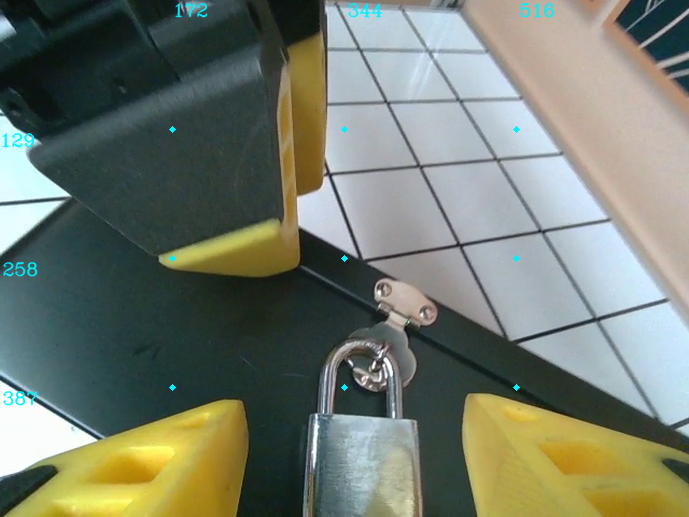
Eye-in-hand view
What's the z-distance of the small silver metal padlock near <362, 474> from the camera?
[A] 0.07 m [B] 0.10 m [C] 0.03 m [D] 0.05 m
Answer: B
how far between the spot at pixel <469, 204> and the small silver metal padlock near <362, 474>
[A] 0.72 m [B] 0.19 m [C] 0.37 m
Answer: C
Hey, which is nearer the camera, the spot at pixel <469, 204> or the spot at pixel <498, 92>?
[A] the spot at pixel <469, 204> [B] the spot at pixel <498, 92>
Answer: A
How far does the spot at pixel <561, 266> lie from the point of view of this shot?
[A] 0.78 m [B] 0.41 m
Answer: B
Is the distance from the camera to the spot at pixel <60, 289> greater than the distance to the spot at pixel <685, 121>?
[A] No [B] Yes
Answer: A
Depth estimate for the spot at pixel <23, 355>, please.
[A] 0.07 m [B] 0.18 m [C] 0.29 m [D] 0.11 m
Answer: D
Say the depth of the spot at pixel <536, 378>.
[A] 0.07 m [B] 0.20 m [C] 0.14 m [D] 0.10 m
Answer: C
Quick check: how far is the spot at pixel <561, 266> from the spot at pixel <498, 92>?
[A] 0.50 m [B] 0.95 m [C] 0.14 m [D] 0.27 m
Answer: D
